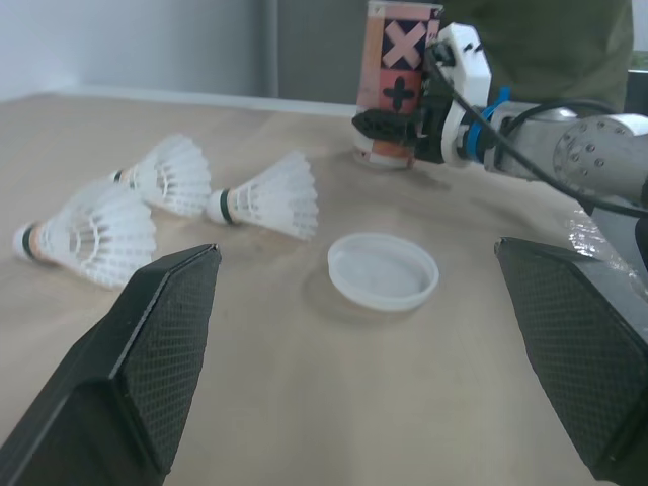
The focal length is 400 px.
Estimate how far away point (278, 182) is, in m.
0.286
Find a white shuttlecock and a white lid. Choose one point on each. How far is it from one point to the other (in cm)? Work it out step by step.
White shuttlecock: pixel (99, 237), depth ≈ 23.2 cm
White lid: pixel (383, 272), depth ≈ 26.5 cm
Gap in the image plane ≈ 17.2 cm
Depth gap = 26.5 − 23.2 = 3.3 cm
Straight-line distance = √(gap in the image plane² + depth gap²) = √(17.2² + 3.3²) = 17.5 cm
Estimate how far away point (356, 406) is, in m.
0.177
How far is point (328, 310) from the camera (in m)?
0.238
